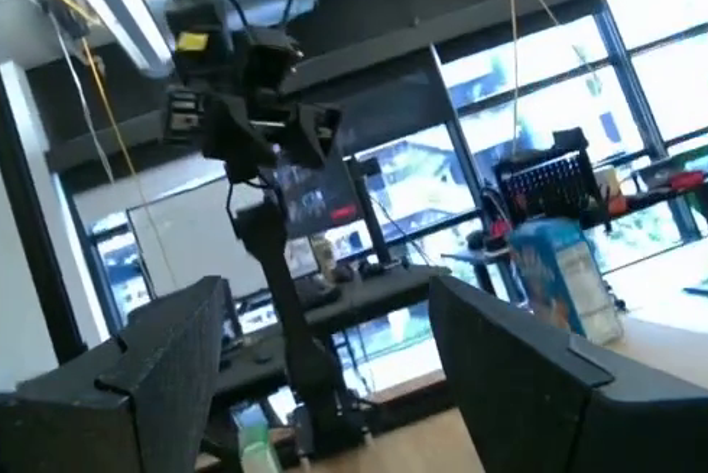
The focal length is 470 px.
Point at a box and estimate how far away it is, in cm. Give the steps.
Pixel: (549, 248)
Edges: (530, 298), (597, 269)
Span in pixels = √((597 - 530)² + (298 - 269)²) = 73 px
Real span ≈ 7.5 cm
Distance = focal length · real span / span in pixels = 470 · 7.5 / 73 = 48.3 cm
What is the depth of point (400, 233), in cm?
379.3
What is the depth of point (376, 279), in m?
1.40
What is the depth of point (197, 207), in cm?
324.4
